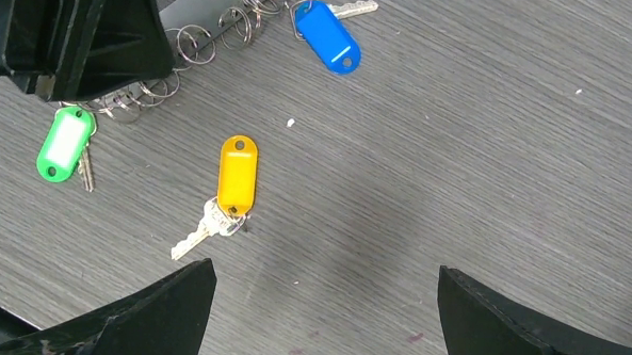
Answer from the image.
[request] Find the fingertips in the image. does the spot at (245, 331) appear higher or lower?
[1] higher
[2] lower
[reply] [2] lower
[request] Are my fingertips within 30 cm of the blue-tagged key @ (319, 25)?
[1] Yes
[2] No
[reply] [1] Yes
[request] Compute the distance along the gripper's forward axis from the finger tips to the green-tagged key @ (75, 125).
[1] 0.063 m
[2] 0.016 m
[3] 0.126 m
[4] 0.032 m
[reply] [3] 0.126 m
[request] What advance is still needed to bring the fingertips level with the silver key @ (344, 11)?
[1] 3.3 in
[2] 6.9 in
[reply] [2] 6.9 in
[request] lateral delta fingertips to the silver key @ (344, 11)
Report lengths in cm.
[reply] Right 1.0 cm
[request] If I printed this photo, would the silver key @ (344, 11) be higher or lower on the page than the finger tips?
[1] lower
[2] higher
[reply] [2] higher
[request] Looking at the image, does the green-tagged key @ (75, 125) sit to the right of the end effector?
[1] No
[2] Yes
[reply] [1] No
